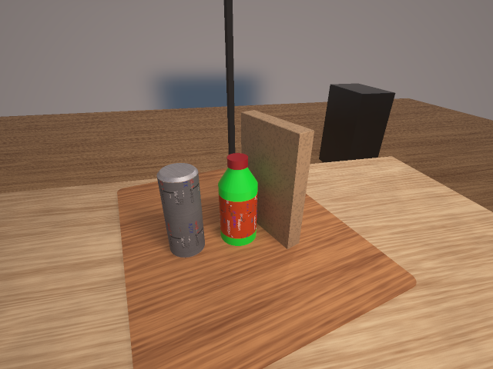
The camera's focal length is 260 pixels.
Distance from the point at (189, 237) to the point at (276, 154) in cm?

16.8 centimetres.

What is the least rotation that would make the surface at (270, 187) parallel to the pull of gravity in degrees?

0°.

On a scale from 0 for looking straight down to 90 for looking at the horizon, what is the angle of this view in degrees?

61°.

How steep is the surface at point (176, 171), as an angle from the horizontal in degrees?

0°.

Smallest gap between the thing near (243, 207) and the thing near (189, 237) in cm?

2.8 centimetres.

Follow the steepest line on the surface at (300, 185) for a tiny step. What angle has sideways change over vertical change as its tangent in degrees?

0°.

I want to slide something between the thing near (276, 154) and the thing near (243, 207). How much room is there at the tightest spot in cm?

1.2 centimetres.

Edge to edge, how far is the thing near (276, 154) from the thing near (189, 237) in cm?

9.8 centimetres.

